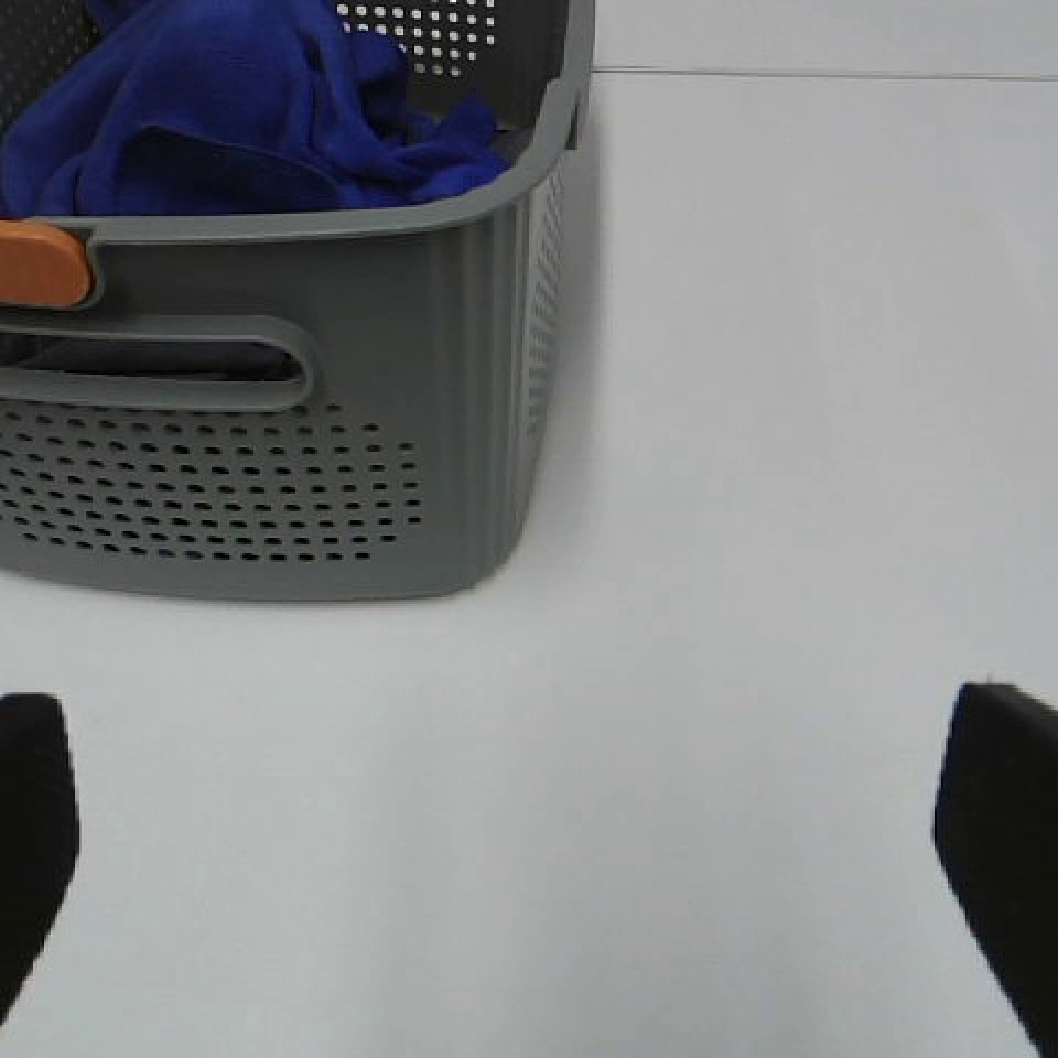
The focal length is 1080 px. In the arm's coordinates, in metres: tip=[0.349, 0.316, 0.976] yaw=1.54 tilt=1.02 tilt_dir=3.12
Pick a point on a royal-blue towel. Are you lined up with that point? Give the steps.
Royal-blue towel: pixel (236, 106)
Where the gripper would land if lowered straight down: below the image
Gap right in the image ≈ -0.119 m
Gap up in the image ≈ 0.381 m
Image right, in the arm's axes = (cos(yaw), sin(yaw)) = (cos(1.54), sin(1.54)) = (0.031, 1.000)
Image up, in the arm's axes = (-sin(yaw), cos(yaw)) = (-1.000, 0.031)
Move = gap right * image right + gap up * image up = -0.119 * (0.031, 1.000) + 0.381 * (-1.000, 0.031) = (-0.385, -0.107) m
Target = tip + move = (0.349, 0.316) + (-0.385, -0.107) = (-0.036, 0.209) m
Length of the move = sqrt((-0.385)^2 + (-0.107)^2) = 0.400 m
Lined up (within 0.02 m)? 0.400 >= 0.02, so no
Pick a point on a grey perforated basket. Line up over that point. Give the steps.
Grey perforated basket: pixel (250, 472)
Where the gripper would land if lowered straight down: below the image
Gap right in the image ≈ -0.084 m
Gap up in the image ≈ 0.173 m
Image right, in the arm's axes = (cos(yaw), sin(yaw)) = (cos(1.54), sin(1.54)) = (0.031, 1.000)
Image up, in the arm's axes = (-sin(yaw), cos(yaw)) = (-1.000, 0.031)
Move = gap right * image right + gap up * image up = -0.084 * (0.031, 1.000) + 0.173 * (-1.000, 0.031) = (-0.176, -0.079) m
Target = tip + move = (0.349, 0.316) + (-0.176, -0.079) = (0.173, 0.237) m
Length of the move = sqrt((-0.176)^2 + (-0.079)^2) = 0.193 m
Lined up before moving (within 0.02 m)? 0.193 >= 0.02, so no
